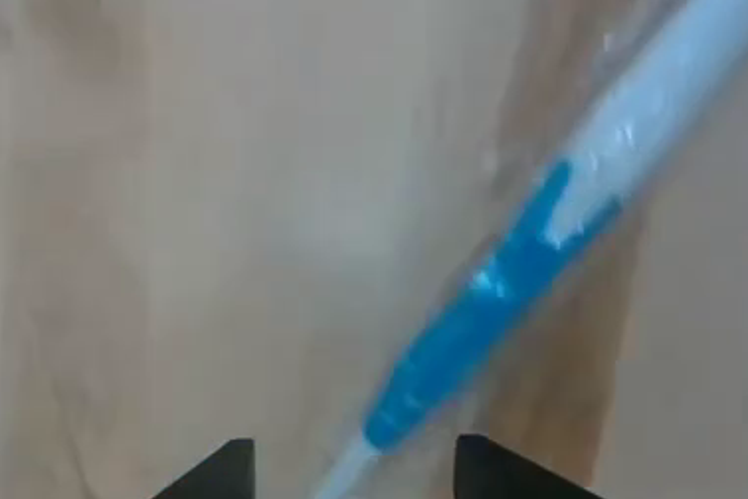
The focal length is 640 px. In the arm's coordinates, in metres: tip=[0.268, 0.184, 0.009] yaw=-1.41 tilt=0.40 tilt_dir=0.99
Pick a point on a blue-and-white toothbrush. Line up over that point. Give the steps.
Blue-and-white toothbrush: pixel (497, 305)
Spot straight below the gripper: (381, 432)
Gap right in the picture ≈ 0.021 m
Gap up in the picture ≈ 0.026 m
Picture right, in the arm's axes = (cos(yaw), sin(yaw)) = (cos(-1.41), sin(-1.41)) = (0.160, -0.987)
Picture up, in the arm's axes = (-sin(yaw), cos(yaw)) = (0.987, 0.160)
Move = gap right * picture right + gap up * picture up = 0.021 * (0.160, -0.987) + 0.026 * (0.987, 0.160) = (0.029, -0.017) m
Target = tip + move = (0.268, 0.184) + (0.029, -0.017) = (0.297, 0.167) m
Distance to move = sqrt(0.029^2 + (-0.017)^2) = 0.034 m
Lined up before the move (within 0.02 m)? 0.034 >= 0.02, so no
